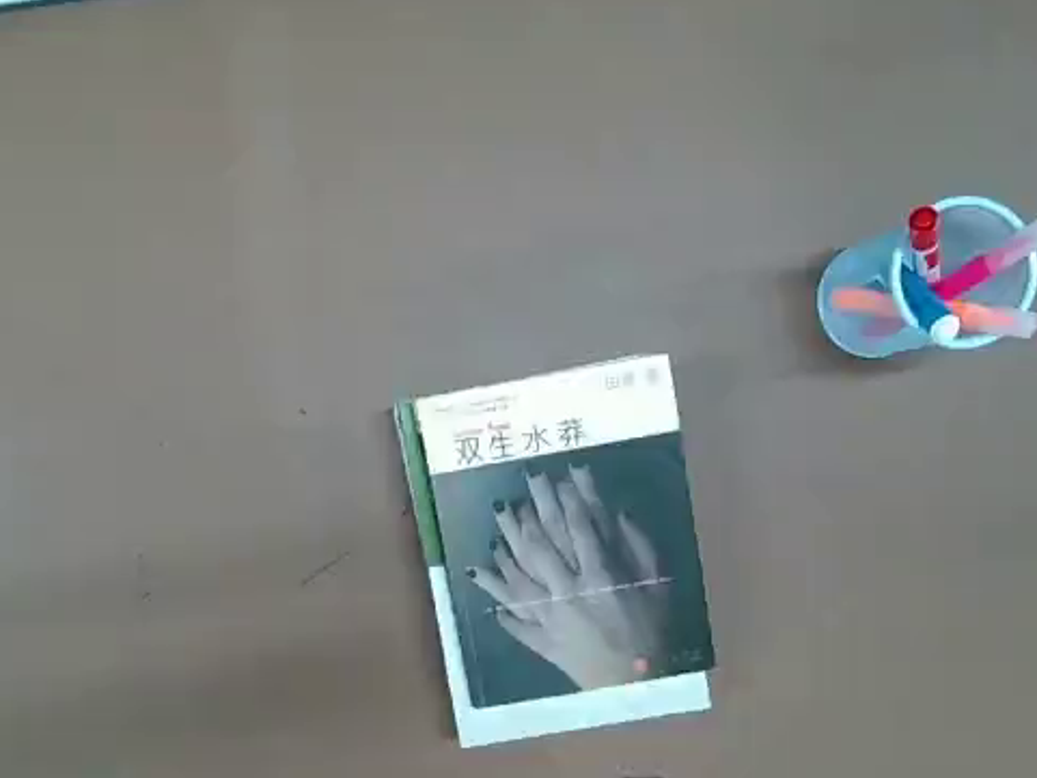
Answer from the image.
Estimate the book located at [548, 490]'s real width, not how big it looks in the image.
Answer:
7.0 inches
